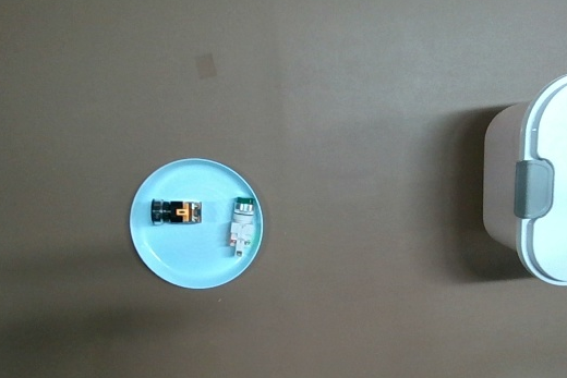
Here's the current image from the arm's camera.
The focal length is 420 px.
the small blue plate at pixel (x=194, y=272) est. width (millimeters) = 187
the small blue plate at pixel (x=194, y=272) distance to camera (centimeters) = 62.1
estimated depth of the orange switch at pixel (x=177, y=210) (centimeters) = 57.0
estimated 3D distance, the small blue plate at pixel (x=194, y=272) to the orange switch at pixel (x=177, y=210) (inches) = 4.0
